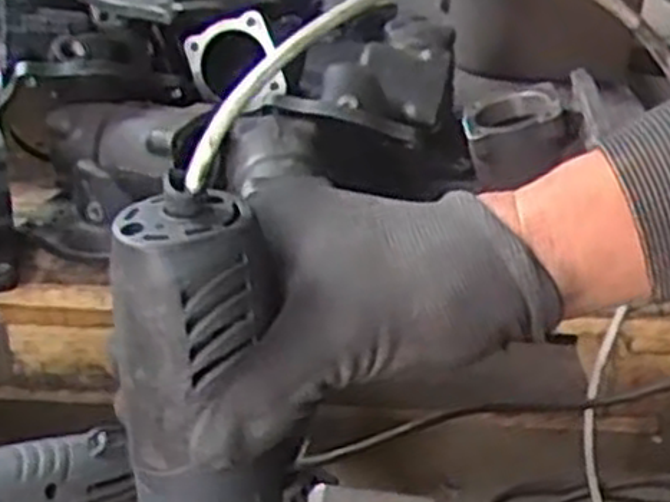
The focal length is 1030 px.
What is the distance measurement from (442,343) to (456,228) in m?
0.039

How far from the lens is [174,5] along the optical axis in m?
0.860

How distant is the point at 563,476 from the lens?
0.870 meters

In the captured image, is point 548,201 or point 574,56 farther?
point 574,56

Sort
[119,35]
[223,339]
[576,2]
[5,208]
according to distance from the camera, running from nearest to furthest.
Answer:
[223,339] < [5,208] < [119,35] < [576,2]

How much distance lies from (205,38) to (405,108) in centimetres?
17.9

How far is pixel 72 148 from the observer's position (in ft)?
2.661

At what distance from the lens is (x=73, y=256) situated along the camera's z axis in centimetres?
80.3

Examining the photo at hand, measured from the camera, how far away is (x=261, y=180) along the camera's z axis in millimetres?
759

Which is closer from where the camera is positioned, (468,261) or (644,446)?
(468,261)

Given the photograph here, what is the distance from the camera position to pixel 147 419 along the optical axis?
0.349 m

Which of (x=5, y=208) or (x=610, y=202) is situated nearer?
(x=610, y=202)

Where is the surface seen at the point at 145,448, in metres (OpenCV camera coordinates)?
(-0.067, 0.069, 0.359)

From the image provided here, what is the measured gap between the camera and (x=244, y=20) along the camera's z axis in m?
0.852

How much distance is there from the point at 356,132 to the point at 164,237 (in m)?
0.522

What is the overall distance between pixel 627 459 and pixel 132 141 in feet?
1.636

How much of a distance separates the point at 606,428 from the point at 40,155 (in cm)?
54.2

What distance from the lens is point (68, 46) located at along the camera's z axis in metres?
0.825

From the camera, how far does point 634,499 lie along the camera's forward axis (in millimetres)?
825

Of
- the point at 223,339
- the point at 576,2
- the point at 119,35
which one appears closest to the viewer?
the point at 223,339

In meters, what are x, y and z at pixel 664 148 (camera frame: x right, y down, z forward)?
(0.111, -0.035, 0.349)

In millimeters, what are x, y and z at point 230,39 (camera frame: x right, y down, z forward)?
(-89, -180, 875)

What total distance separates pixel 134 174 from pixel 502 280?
19.34 inches
